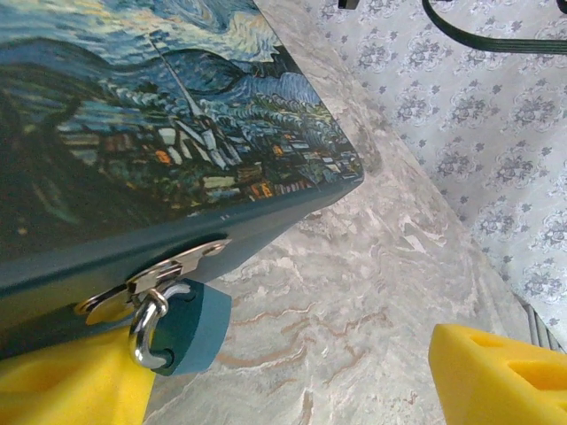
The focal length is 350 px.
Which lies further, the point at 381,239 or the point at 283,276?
the point at 381,239

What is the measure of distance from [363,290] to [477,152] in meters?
0.413

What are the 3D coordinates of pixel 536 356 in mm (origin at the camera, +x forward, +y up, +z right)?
(71, -30, 52)

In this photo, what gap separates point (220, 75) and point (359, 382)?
16.3 cm

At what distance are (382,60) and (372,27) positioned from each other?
5.8cm

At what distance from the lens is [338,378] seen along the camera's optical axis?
170mm

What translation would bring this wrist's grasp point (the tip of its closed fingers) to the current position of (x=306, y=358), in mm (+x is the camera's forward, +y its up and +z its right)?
(70, -34, 10)

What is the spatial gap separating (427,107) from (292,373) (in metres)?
0.523

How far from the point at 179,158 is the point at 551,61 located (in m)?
0.588

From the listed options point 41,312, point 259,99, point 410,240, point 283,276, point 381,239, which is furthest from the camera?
point 410,240

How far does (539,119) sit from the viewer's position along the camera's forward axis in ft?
1.582

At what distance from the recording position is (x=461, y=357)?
0.077 metres

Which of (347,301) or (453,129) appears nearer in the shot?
(347,301)

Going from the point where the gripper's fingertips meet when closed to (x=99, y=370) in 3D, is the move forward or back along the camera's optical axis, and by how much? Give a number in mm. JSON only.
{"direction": "back", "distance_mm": 25}

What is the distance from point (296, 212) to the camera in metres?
0.092

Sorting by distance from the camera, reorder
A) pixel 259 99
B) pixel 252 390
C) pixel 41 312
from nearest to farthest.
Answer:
pixel 41 312, pixel 259 99, pixel 252 390

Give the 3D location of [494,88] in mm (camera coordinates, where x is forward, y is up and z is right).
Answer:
(504, 181, 312)

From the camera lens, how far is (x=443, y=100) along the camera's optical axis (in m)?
0.542

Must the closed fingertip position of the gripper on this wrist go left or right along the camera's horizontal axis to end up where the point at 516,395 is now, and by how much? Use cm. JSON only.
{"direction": "right", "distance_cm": 3.9}

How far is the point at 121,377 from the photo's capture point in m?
0.076

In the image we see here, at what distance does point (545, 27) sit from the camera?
18.19 inches

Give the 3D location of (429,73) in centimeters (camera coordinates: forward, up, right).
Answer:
(54.6, 22.0, 23.4)

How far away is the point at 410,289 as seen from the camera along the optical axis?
28.3cm

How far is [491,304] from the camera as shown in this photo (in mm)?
421

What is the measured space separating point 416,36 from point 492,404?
1.970 feet

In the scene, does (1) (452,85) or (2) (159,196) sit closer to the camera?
(2) (159,196)

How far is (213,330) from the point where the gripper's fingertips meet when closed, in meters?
0.022
